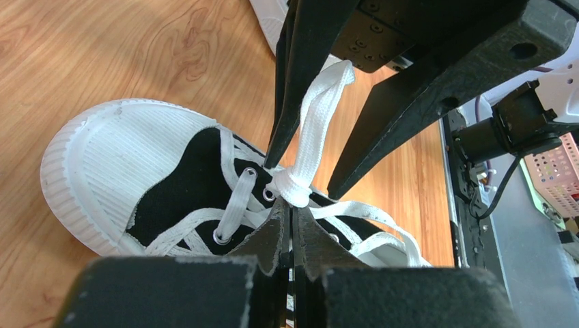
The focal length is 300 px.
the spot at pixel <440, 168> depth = 0.434m.
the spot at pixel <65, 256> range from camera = 0.138m.
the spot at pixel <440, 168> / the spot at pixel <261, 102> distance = 0.307m.
